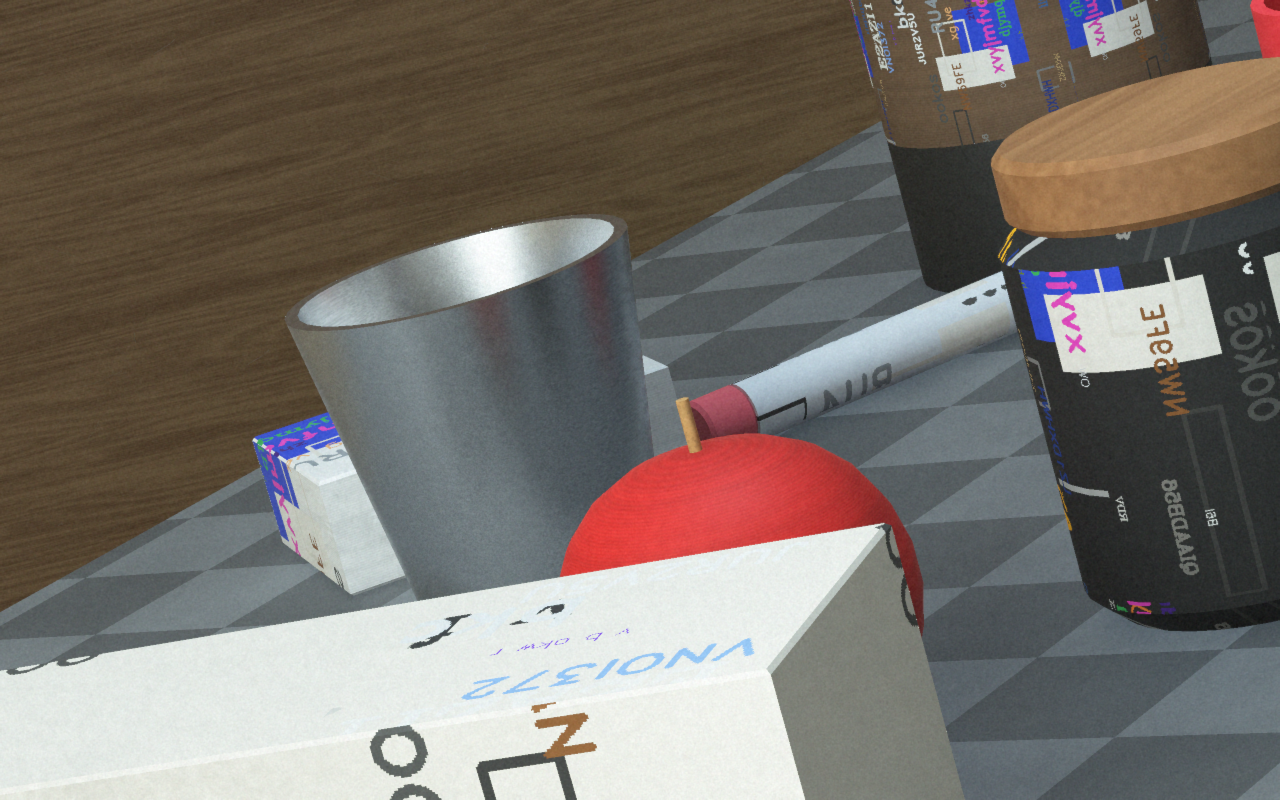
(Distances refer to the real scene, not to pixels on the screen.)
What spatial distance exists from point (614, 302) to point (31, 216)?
9.534 ft

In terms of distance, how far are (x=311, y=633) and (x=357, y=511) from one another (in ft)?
0.956

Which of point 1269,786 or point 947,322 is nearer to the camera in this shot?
point 1269,786

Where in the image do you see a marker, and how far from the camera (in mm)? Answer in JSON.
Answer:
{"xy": [859, 363], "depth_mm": 1152}

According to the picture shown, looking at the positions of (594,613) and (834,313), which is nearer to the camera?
(594,613)

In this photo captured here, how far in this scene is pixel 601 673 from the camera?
744 mm

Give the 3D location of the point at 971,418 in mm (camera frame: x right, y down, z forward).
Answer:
(78, 4, 1113)

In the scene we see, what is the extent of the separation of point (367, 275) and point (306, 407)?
284.5cm

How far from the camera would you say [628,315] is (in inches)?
40.78

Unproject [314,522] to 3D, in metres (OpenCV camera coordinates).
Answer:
(-0.077, 0.029, 1.123)

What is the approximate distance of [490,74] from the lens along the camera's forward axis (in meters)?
3.826

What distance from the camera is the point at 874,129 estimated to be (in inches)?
58.66

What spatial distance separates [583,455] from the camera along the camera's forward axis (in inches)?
40.41

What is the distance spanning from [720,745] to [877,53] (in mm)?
528

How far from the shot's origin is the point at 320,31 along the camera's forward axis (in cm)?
382.9

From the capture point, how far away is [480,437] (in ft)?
3.340

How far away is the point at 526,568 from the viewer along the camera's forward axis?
3.379 feet

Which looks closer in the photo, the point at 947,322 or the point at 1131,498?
the point at 1131,498
